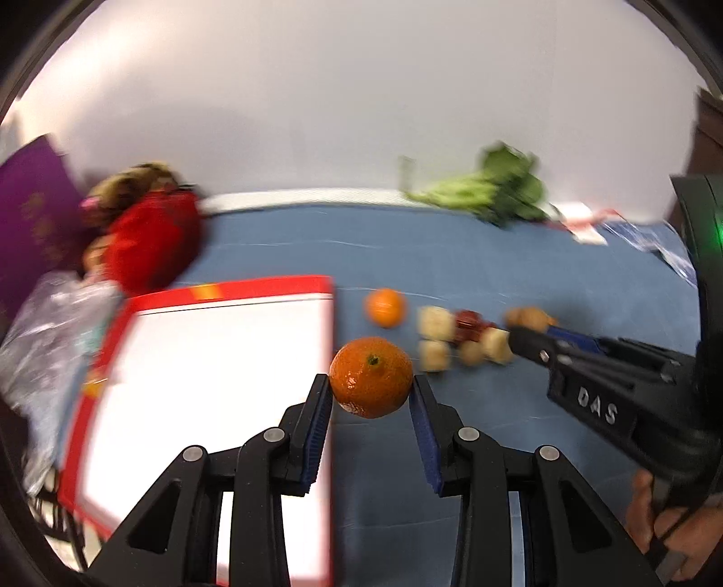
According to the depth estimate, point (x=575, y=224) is 0.34 m from the camera.
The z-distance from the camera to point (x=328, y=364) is 0.22 m.
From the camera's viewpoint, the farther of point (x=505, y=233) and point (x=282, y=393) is point (x=505, y=233).
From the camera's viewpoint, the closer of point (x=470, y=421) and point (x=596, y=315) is point (x=470, y=421).
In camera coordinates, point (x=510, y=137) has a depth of 0.32 m.
